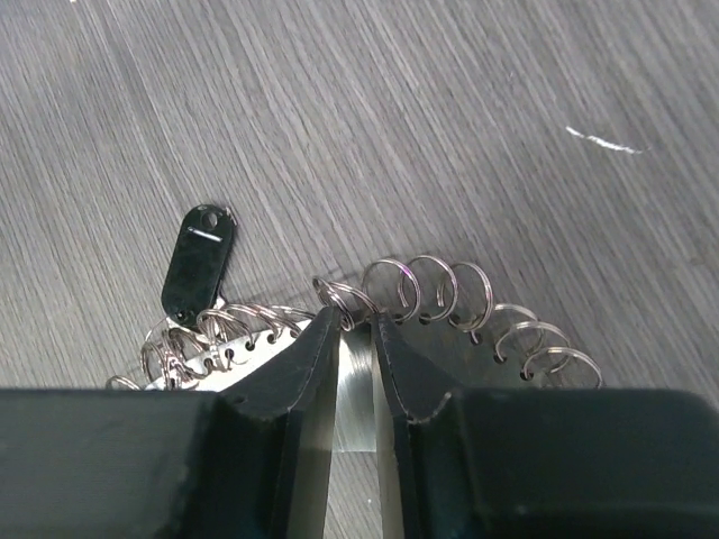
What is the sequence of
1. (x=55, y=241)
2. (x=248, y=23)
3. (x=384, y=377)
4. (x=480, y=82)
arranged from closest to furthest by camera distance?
(x=384, y=377) < (x=480, y=82) < (x=248, y=23) < (x=55, y=241)

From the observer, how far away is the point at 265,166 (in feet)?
0.55

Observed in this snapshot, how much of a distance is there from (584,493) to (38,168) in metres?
0.23

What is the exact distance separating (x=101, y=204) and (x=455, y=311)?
5.99 inches

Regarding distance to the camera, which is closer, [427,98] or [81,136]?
[427,98]

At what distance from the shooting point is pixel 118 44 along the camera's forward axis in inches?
7.18

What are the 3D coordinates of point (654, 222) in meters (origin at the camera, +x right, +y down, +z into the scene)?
(0.091, -0.014, 0.135)

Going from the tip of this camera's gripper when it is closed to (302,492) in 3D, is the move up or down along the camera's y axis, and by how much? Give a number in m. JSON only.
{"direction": "down", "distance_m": 0.018}

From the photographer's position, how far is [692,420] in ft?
0.11

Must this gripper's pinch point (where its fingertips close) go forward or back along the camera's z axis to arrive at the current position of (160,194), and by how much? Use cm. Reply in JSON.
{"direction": "forward", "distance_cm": 2.9}

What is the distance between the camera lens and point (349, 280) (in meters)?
0.16

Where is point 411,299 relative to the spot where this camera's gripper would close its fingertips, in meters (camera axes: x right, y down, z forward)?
(0.020, -0.007, 0.004)

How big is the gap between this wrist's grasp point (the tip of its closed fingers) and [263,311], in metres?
0.04

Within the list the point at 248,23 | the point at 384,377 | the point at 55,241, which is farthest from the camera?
the point at 55,241

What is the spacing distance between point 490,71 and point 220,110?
0.10 meters

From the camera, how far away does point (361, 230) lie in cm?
15.8

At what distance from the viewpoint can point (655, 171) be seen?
0.444 ft

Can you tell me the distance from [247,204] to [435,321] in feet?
0.27

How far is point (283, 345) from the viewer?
16.4cm

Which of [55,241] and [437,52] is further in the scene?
[55,241]

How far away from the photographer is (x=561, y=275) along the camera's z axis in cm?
14.2

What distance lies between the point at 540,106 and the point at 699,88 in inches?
1.78

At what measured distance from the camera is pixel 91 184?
18.6 centimetres

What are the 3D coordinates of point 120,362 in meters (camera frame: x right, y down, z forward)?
(-0.101, 0.039, 0.183)

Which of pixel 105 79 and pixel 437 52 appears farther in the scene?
pixel 105 79

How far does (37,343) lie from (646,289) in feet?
0.79

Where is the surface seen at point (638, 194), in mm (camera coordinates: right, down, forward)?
(87, -23, 137)
